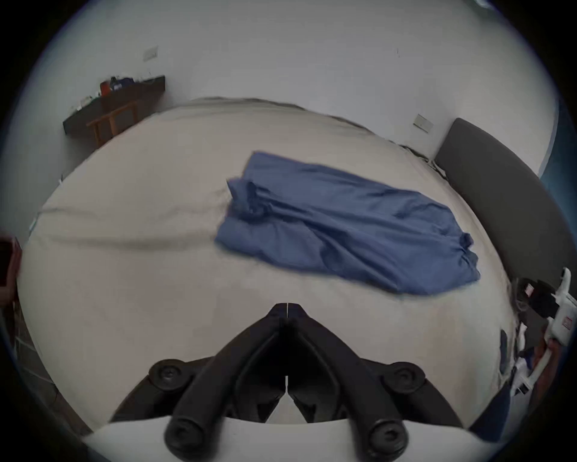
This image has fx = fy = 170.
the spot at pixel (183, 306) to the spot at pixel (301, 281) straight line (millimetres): 146
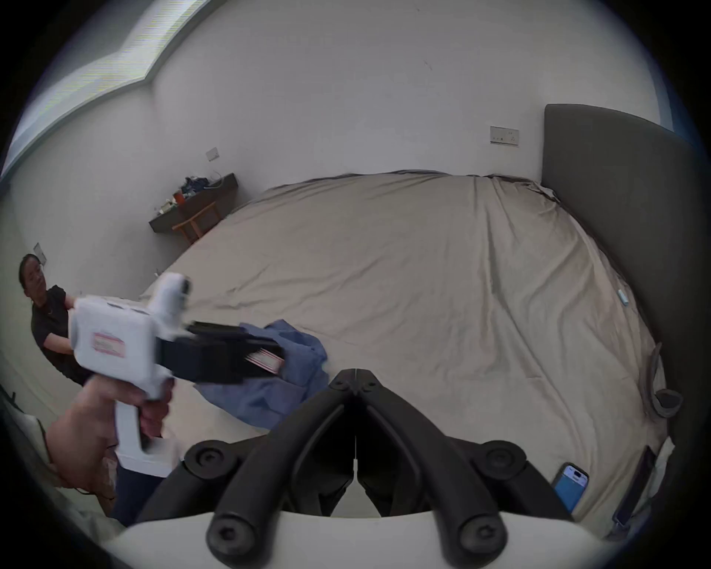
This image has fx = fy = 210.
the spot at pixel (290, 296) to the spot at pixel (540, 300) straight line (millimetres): 578
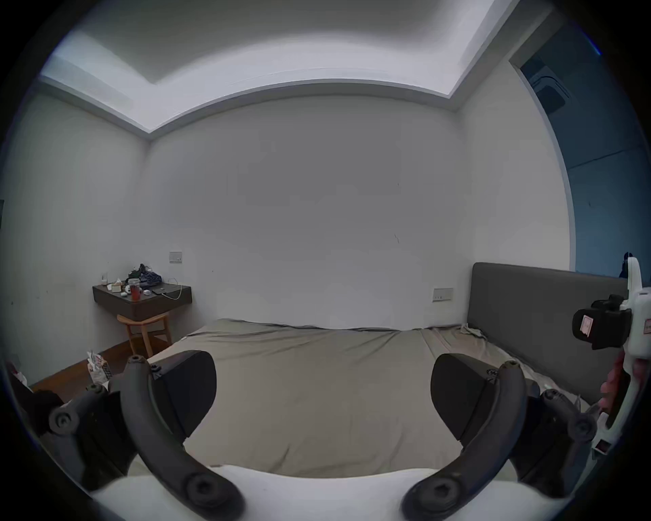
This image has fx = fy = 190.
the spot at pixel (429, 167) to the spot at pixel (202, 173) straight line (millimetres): 1811
